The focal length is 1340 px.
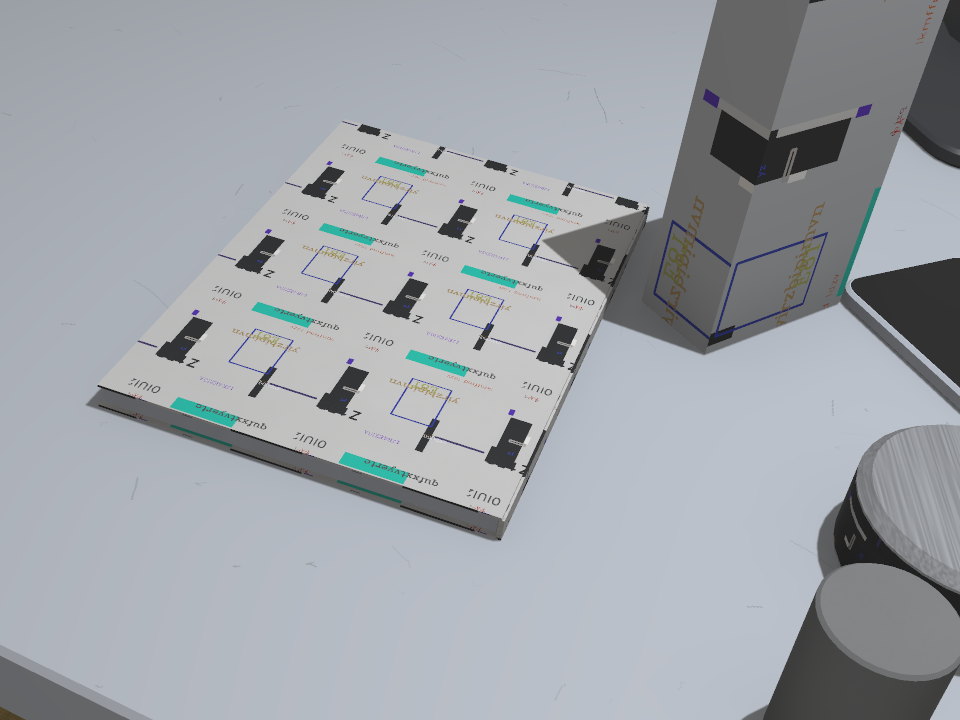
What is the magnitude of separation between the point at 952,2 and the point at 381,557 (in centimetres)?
61.2

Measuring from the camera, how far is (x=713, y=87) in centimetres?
49.9

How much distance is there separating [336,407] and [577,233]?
16.1 cm

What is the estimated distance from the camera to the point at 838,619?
14.20 inches

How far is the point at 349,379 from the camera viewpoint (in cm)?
48.9

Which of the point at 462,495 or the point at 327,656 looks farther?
the point at 462,495

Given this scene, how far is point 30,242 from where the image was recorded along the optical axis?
54.7 cm

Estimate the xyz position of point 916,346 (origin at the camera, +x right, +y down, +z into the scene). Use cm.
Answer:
(18.0, -0.6, 55.6)

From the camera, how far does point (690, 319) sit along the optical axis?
1.793 feet

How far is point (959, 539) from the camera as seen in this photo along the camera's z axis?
1.402 feet

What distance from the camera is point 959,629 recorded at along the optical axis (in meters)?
0.363

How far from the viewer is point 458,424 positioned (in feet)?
1.567

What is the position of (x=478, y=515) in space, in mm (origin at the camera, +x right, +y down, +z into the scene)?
(-1, 52, 449)

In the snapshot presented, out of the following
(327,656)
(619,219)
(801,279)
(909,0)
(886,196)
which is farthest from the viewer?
(886,196)

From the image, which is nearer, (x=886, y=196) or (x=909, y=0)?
(x=909, y=0)

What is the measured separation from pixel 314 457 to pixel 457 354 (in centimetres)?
8.0

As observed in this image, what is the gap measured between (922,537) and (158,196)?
1.137ft

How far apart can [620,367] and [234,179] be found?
199mm

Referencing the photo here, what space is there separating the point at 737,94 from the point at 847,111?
0.151 ft

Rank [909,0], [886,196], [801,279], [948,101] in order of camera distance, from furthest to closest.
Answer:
[948,101], [886,196], [801,279], [909,0]

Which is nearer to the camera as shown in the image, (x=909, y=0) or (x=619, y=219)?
(x=909, y=0)

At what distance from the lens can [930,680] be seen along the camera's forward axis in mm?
350

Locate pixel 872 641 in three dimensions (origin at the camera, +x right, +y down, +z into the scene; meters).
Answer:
(0.104, 0.075, 0.356)
